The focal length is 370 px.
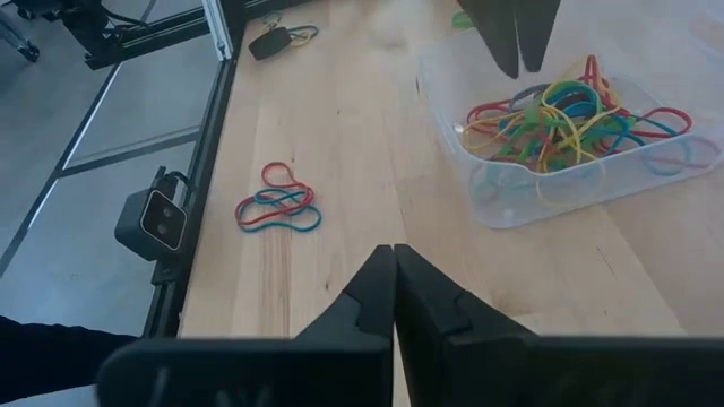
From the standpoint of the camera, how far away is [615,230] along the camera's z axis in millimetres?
243

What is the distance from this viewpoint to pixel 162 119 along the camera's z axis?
6.888ft

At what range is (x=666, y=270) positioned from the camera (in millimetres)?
220

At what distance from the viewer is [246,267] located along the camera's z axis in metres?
0.301

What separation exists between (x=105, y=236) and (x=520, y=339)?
1.929 m

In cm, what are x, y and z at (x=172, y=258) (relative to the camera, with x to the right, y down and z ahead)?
(-16.2, 4.8, 31.5)

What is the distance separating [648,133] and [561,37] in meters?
0.158

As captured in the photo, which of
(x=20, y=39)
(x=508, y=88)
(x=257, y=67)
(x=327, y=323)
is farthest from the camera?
(x=20, y=39)

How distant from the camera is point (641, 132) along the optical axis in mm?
280

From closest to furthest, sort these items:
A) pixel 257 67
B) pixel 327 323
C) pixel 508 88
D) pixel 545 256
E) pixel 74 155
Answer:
1. pixel 327 323
2. pixel 545 256
3. pixel 508 88
4. pixel 257 67
5. pixel 74 155

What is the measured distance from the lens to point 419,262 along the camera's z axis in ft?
0.292

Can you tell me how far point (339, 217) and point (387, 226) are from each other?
4.3 cm

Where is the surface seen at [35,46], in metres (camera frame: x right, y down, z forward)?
(-3.159, -1.515, 3.537)

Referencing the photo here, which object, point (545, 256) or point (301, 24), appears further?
point (301, 24)

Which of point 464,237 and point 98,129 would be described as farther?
point 98,129

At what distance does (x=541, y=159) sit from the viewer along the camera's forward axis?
10.70 inches

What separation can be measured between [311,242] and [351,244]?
34mm

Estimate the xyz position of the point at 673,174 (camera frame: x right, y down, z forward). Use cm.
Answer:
(21.9, -2.0, 25.4)

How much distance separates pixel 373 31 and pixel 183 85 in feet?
7.172

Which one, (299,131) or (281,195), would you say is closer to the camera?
(281,195)

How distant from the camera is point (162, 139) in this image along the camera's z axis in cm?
196.4

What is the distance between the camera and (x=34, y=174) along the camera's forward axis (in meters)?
2.096

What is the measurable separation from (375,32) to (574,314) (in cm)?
41.0
